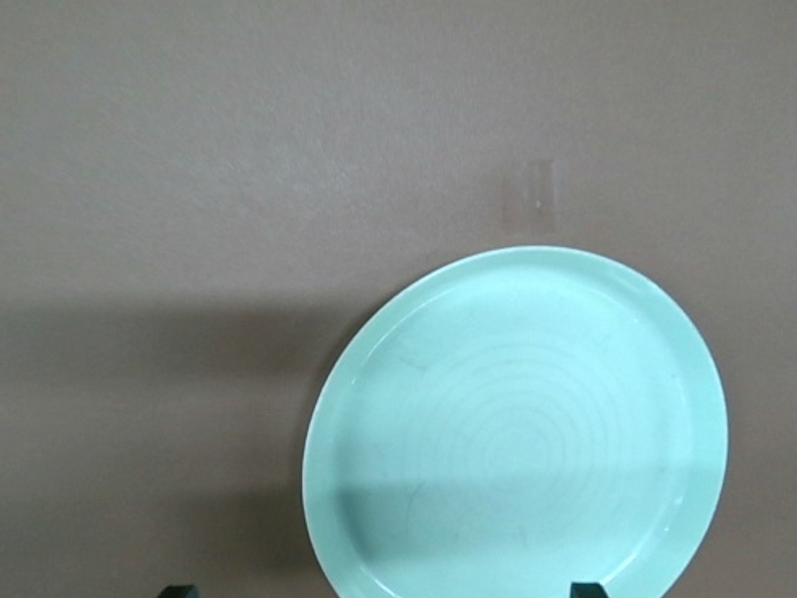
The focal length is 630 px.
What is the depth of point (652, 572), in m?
0.286
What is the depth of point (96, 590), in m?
0.248
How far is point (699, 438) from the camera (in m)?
0.281
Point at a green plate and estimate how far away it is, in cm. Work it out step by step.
Pixel: (518, 438)
Endpoints: (318, 559), (709, 354)
Apparent size = sqrt((709 - 318)^2 + (559 - 354)^2) = 441 px
True size ≈ 18.4 cm
Distance = focal length * true size / apparent size = 630 * 18.4 / 441 = 26.3 cm
